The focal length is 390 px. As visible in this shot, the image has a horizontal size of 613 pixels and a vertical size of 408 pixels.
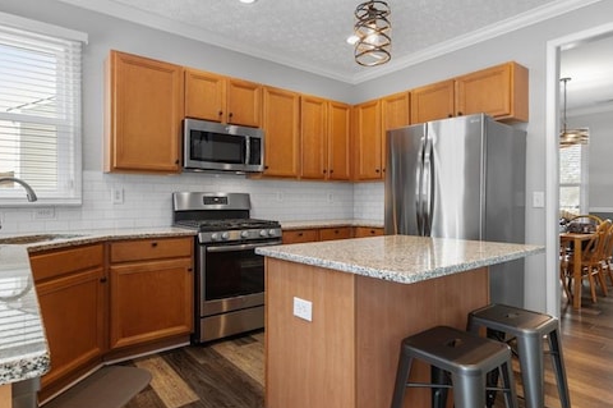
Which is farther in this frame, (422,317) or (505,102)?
(505,102)

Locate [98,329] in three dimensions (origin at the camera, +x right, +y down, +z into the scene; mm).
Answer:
(-1386, 839, 2672)

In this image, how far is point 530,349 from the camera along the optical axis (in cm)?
151

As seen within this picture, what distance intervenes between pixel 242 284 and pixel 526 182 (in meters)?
2.54

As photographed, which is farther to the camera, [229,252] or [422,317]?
[229,252]

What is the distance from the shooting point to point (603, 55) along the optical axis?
4057 millimetres

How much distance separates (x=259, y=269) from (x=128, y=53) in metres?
2.09

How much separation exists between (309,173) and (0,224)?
2.63 metres

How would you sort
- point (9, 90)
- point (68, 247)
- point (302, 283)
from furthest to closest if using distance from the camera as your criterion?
point (9, 90) → point (68, 247) → point (302, 283)

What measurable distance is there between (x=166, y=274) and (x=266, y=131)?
1694 mm

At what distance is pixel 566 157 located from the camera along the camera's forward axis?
647 cm

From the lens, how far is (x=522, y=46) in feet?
10.6

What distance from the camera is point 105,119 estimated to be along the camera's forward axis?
3177 mm

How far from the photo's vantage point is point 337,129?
14.6ft

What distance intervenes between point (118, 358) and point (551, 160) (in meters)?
3.60

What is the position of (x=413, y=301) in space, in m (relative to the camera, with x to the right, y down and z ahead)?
(0.47, 0.42, 1.67)

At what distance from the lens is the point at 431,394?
1800mm

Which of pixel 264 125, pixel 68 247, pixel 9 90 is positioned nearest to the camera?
pixel 68 247

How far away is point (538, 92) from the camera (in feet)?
10.2

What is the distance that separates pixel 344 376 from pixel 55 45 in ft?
10.3

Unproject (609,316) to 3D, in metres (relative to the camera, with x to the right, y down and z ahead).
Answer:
(3.01, 1.11, 3.71)

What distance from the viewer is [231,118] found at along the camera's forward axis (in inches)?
143
